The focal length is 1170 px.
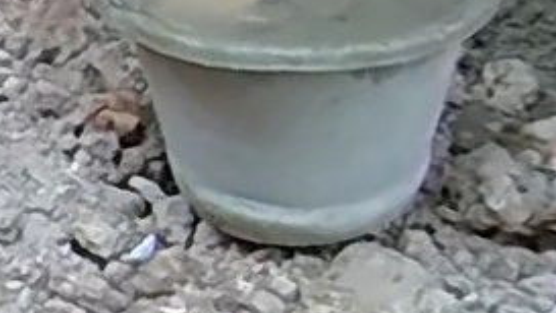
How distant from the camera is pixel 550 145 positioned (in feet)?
2.78

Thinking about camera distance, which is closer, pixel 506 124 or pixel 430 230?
pixel 430 230

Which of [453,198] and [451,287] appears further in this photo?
[453,198]

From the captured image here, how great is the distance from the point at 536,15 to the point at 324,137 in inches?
17.82

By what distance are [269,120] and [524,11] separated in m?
0.49

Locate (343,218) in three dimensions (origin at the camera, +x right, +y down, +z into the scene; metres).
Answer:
(0.038, 0.036, 0.692)

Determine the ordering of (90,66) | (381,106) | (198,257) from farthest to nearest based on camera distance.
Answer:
1. (90,66)
2. (198,257)
3. (381,106)

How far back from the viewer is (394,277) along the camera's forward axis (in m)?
0.69

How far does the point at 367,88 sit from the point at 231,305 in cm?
14.9

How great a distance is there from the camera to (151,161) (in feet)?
2.48

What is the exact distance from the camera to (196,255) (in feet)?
2.36

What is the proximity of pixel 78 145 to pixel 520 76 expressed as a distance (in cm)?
36.2

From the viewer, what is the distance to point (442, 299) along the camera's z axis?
67.7 centimetres

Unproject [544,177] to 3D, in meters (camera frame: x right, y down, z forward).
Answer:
(0.179, 0.014, 0.810)

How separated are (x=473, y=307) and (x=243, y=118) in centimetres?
17.1

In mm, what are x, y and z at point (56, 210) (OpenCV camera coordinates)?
(-137, 33, 712)

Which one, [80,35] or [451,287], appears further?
[80,35]

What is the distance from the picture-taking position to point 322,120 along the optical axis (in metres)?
0.64

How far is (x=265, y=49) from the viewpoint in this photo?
594 mm

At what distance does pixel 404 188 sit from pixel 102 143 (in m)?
0.20

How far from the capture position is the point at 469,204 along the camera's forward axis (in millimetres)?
746

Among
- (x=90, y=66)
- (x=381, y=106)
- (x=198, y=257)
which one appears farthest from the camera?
(x=90, y=66)

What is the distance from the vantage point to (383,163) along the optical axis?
67.2 cm
